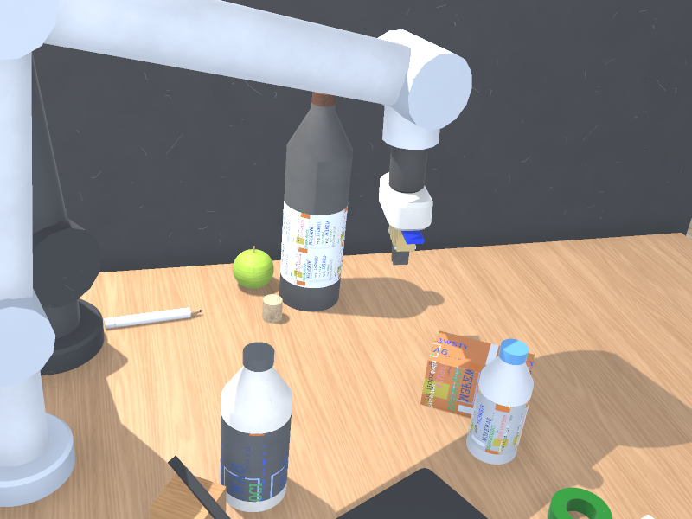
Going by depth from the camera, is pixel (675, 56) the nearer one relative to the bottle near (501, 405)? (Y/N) N
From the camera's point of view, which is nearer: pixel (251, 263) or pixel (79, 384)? pixel (79, 384)
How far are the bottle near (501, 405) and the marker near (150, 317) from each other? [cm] 48.7
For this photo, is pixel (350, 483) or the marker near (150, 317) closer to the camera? pixel (350, 483)
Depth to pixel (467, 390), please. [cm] 96.1
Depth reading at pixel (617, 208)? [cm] 140.0
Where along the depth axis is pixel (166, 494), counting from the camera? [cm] 76.7
